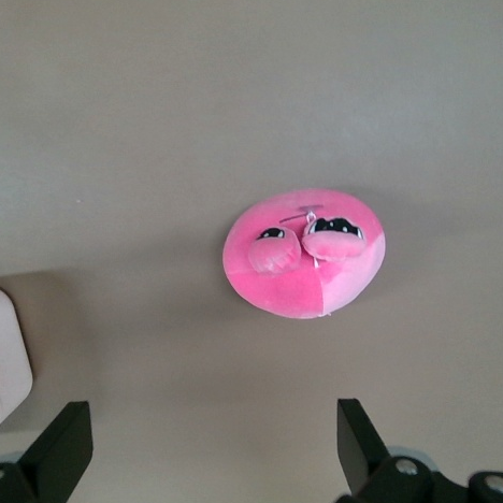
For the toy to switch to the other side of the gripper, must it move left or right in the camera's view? left
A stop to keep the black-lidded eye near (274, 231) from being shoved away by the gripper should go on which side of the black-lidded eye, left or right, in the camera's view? right
